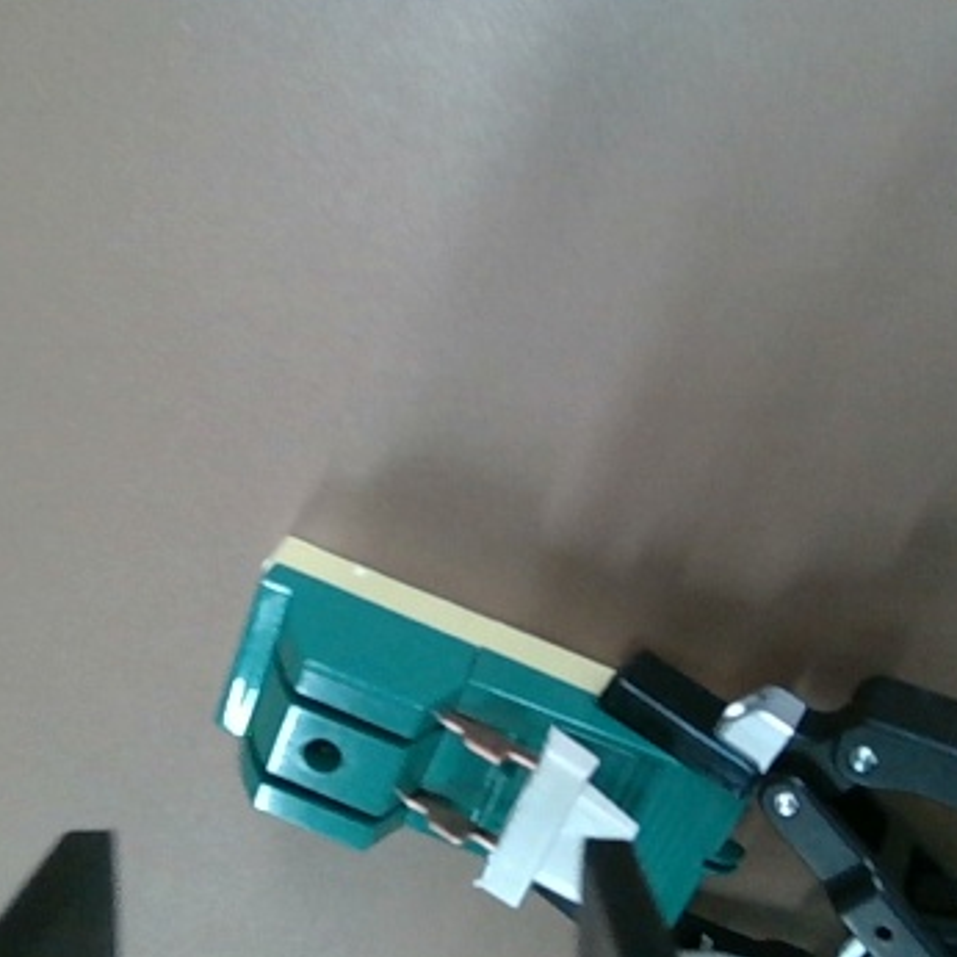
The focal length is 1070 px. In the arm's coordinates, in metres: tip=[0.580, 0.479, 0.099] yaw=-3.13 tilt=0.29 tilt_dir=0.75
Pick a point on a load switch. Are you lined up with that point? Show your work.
Load switch: pixel (405, 726)
Going straight down, the gripper lands at: (446, 665)
Offset right in the image ≈ -0.006 m
Offset up in the image ≈ -0.008 m
Image right, in the arm's axes = (cos(yaw), sin(yaw)) = (cos(-3.13), sin(-3.13)) = (-1.000, -0.012)
Image up, in the arm's axes = (-sin(yaw), cos(yaw)) = (0.012, -1.000)
Move = offset right * image right + offset up * image up = -0.006 * (-1.000, -0.012) + (-0.008) * (0.012, -1.000) = (0.006, 0.008) m
New position = tip + move = (0.580, 0.479) + (0.006, 0.008) = (0.586, 0.487) m
Length of the move = sqrt(0.006^2 + 0.008^2) = 0.010 m
Lined up (within 0.02 m)? 0.010 < 0.02, so yes
